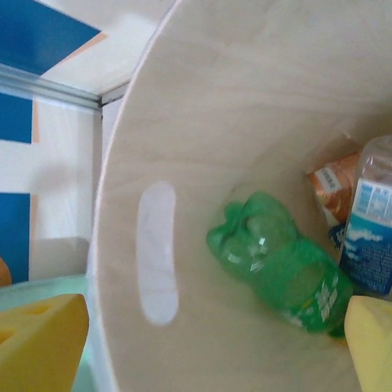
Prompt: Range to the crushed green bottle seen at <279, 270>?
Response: 21.4 cm

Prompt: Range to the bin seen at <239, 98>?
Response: 19.5 cm

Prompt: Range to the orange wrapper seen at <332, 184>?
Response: 27.3 cm

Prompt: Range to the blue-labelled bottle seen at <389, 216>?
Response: 21.1 cm

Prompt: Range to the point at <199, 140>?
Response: 20.2 cm

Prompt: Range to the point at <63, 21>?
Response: 49.9 cm

